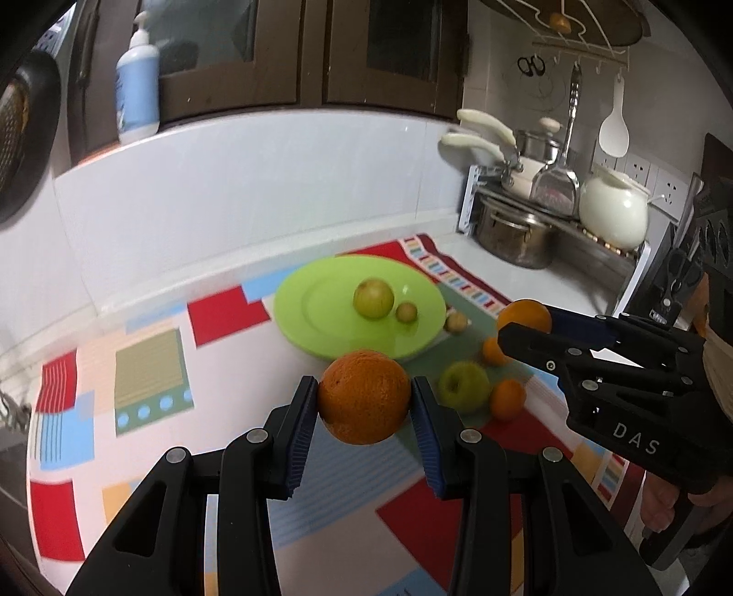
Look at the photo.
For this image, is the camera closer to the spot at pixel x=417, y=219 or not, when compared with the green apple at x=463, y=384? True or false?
False.

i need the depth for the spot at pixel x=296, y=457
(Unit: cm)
Looking through the camera, the spot at pixel x=296, y=457 is about 7.6 cm away.

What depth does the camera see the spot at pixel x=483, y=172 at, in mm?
The distance from the camera to the spot at pixel x=483, y=172 is 518 mm.

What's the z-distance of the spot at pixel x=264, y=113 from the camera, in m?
The spot at pixel x=264, y=113 sits 0.290 m from the camera.

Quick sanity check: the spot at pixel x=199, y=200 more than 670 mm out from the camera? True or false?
False.

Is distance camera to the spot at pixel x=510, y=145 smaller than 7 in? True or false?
False.

